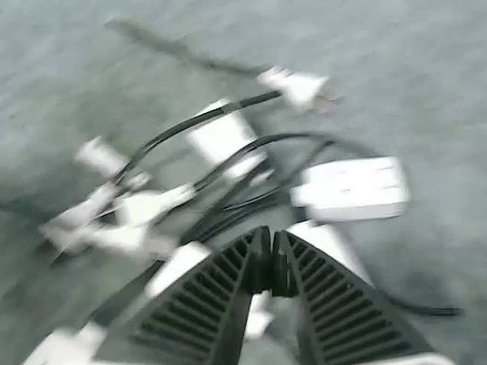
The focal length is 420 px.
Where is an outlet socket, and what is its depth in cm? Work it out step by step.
Location: (352, 188)
Endpoints: (290, 194), (408, 185)
Span in pixels = √((408 - 290)² + (194 - 185)²) = 118 px
True span ≈ 6.9 cm
Distance from the camera = focal length × true span / span in pixels = 420 × 6.9 / 118 = 24.6 cm
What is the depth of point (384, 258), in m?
0.229
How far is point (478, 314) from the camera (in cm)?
21.5
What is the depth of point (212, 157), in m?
0.259
